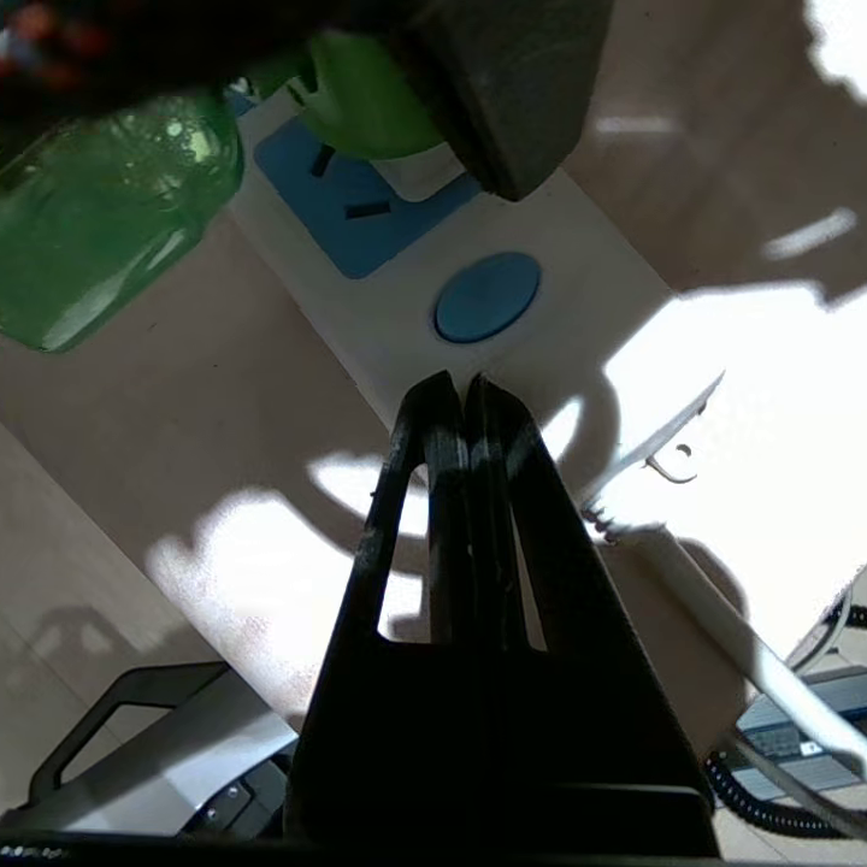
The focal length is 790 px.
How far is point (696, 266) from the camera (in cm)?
14.4
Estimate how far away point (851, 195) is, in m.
0.14
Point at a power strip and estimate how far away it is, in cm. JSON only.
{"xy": [570, 324], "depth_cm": 13.2}
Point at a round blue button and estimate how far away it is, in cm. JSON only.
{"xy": [485, 296], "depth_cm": 13.5}
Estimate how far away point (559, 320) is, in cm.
13.2
